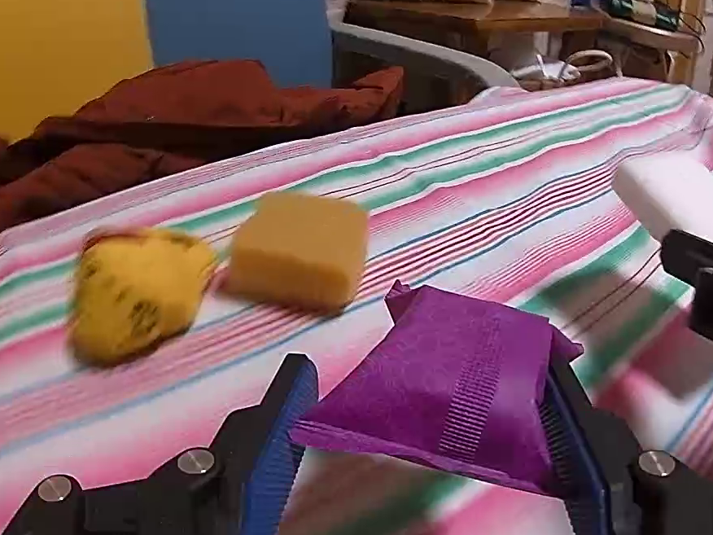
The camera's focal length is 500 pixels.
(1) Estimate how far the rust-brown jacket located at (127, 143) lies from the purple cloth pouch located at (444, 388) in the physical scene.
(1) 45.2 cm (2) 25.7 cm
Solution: 1
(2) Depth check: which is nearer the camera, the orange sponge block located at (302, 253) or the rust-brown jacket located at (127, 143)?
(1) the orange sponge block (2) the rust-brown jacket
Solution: 1
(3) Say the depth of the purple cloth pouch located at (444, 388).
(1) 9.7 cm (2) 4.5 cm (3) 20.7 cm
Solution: 1
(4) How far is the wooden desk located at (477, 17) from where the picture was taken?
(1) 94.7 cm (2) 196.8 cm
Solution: 1
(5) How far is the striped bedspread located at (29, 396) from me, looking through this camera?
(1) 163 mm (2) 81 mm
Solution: 1
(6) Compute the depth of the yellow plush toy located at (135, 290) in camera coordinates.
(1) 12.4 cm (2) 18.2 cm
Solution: 2
